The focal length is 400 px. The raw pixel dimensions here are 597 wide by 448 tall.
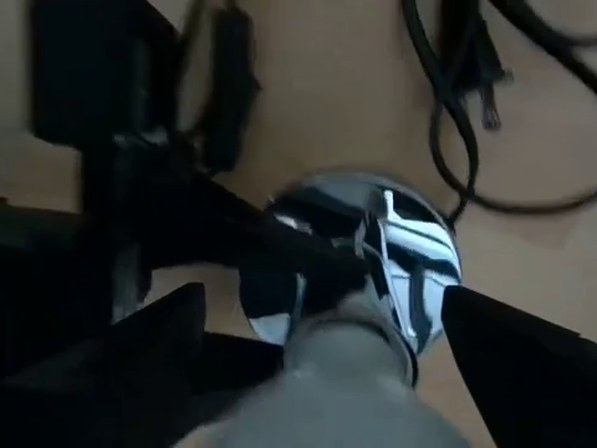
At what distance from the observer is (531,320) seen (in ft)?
0.268

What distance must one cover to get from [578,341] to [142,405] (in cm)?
7.8

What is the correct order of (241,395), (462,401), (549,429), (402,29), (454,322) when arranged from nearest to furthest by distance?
(549,429), (454,322), (241,395), (402,29), (462,401)

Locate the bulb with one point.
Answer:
[348,372]

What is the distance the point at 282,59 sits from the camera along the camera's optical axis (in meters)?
0.168

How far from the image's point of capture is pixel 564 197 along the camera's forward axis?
17.3 centimetres

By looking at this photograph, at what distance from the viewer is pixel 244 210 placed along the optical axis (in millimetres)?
133

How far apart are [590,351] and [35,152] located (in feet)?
0.726

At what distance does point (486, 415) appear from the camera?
88mm

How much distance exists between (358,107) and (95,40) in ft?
0.334

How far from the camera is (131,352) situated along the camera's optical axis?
6.5cm

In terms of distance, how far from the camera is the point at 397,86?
16.7 centimetres

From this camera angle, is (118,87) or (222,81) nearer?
(118,87)

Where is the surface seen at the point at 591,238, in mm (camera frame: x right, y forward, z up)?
(127, 177, -6)

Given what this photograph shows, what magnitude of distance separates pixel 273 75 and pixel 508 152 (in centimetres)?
10.4

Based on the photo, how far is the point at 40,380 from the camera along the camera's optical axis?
0.054m

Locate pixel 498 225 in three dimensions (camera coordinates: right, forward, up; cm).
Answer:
(8.8, 17.9, -0.1)

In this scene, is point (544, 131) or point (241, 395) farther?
point (544, 131)
